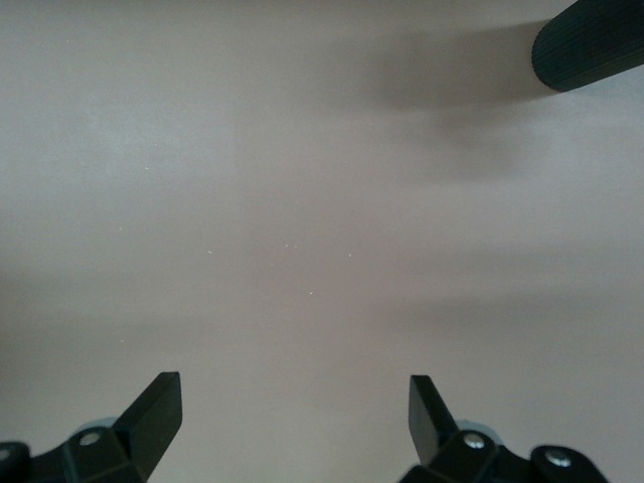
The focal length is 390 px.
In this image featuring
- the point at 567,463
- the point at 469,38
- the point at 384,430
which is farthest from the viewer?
the point at 384,430

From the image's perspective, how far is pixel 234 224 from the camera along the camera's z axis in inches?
21.69

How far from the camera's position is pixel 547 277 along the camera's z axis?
56.4 centimetres

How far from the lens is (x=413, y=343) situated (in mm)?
581

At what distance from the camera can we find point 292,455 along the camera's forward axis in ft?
2.01

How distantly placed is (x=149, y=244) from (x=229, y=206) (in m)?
0.13

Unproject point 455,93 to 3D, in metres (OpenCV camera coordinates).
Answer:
(0.176, -0.202, 0.521)

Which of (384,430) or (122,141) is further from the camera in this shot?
(384,430)

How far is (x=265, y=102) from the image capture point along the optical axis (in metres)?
0.52

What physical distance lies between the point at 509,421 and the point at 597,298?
0.752 feet

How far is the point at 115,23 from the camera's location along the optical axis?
0.51 metres

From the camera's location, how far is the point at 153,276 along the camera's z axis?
0.56 meters

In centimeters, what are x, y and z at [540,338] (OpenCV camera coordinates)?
(32.4, 14.3, 57.9)

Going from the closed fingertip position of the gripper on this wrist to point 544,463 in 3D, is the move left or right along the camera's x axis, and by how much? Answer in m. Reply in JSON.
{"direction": "right", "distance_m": 0.065}

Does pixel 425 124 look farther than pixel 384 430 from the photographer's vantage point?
No

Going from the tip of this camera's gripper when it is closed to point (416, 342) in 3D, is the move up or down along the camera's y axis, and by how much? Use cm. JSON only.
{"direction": "down", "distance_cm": 8.9}

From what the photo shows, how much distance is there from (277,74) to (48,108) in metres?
0.31

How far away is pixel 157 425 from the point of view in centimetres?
12.9

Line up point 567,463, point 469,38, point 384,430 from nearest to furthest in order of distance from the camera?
point 567,463
point 469,38
point 384,430

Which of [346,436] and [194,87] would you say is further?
[346,436]

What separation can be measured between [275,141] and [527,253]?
39.2 cm

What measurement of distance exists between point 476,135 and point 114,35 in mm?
502

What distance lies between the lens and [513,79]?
0.52 metres

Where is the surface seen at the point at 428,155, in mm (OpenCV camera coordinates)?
(142, -121, 535)

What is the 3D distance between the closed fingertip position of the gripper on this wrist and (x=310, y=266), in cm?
39.8

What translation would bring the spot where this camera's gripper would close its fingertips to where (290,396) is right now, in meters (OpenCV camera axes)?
(-0.042, 0.176, 0.432)

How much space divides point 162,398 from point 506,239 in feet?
1.74
